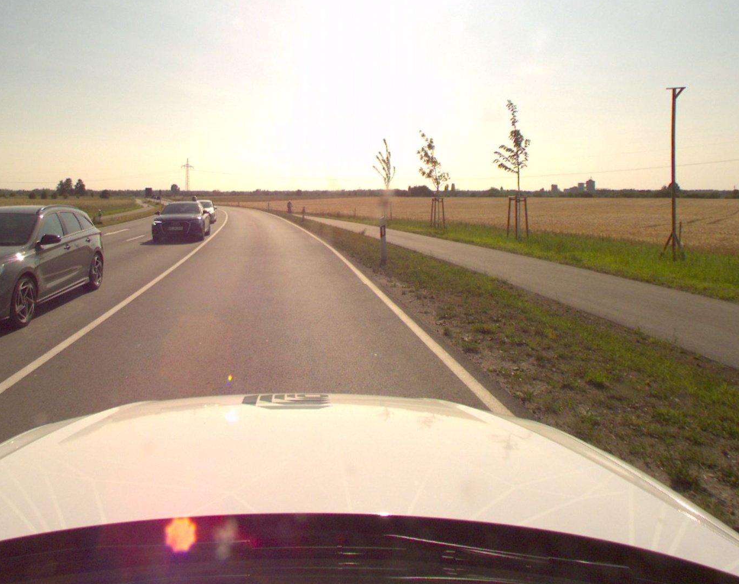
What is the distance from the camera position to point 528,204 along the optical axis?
74.0ft

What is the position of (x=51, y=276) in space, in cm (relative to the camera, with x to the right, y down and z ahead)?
(-440, -15, 673)

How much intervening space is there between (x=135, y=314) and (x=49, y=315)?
1.18m

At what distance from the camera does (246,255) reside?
13.5 metres

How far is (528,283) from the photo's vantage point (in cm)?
1079

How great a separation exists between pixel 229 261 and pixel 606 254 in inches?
415

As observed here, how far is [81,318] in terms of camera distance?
6463 mm

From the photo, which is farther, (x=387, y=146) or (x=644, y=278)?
(x=387, y=146)

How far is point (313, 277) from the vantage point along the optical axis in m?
10.1

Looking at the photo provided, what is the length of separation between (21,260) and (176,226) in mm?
12465

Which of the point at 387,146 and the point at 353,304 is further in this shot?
the point at 387,146

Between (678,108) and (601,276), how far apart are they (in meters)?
5.72

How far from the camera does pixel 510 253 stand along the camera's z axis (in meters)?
16.9

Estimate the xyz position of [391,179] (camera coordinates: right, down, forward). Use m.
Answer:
(1.48, -8.62, 40.91)

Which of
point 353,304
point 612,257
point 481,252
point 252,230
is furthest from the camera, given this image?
point 252,230

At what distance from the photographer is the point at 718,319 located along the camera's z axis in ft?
27.1

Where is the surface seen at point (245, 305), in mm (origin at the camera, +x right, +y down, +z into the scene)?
(-1786, 192, 7416)

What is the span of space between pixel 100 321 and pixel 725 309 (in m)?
9.03

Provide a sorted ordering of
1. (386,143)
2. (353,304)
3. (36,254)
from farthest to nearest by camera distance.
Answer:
1. (386,143)
2. (353,304)
3. (36,254)

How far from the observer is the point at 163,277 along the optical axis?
9.69 metres

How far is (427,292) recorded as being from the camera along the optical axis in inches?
343

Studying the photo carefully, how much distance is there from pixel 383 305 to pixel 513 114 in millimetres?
16830

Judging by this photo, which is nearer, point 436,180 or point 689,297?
point 689,297
